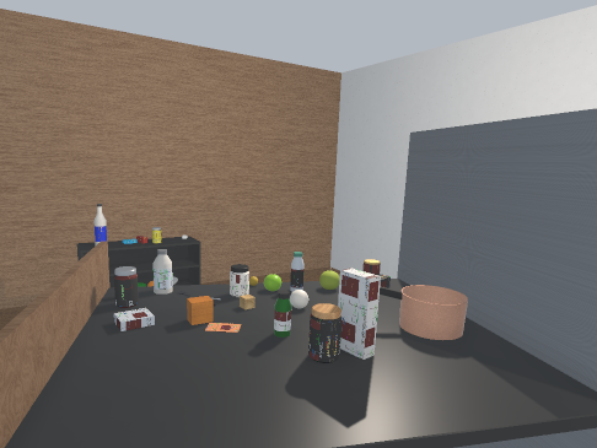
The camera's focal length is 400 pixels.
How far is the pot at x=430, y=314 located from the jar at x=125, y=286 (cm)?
83.5 centimetres
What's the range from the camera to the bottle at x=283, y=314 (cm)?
99.0 centimetres
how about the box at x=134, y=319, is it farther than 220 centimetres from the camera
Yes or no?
no
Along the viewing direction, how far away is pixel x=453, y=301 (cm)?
113.9 centimetres
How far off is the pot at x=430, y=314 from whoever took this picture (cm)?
102.3 centimetres
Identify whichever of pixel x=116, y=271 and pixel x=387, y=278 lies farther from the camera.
pixel x=387, y=278
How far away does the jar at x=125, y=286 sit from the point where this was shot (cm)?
113.1 centimetres
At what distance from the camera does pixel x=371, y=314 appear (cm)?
89.6 centimetres
